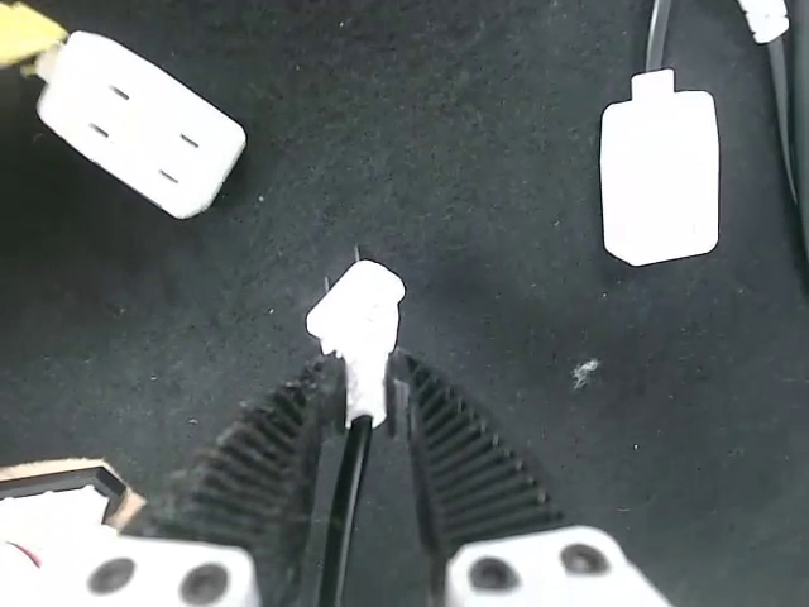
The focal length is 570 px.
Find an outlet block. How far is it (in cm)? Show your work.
Pixel: (139, 120)
Edges: (104, 168), (169, 73)
Apparent size = sqrt((169 - 104)**2 + (168 - 73)**2) = 115 px
True size ~ 3.2 cm
Distance from the camera = focal length * true size / apparent size = 570 * 3.2 / 115 = 15.9 cm
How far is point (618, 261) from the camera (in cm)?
20.0
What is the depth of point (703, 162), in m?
0.172
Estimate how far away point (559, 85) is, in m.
0.178
